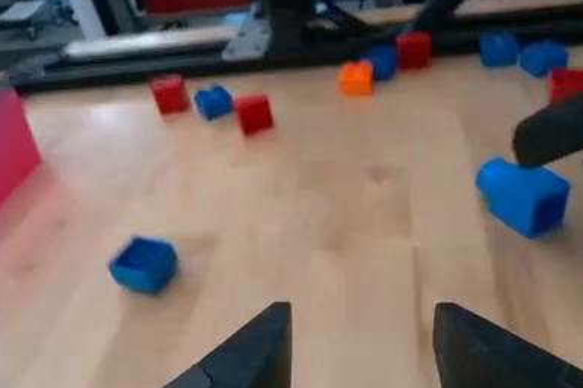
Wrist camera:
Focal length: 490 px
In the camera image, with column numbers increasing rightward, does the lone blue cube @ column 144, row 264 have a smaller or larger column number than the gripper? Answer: smaller
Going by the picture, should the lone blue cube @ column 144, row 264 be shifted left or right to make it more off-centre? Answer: left
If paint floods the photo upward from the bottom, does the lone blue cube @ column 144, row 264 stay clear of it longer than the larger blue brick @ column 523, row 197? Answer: no
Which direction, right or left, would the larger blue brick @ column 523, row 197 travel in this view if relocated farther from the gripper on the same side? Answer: right
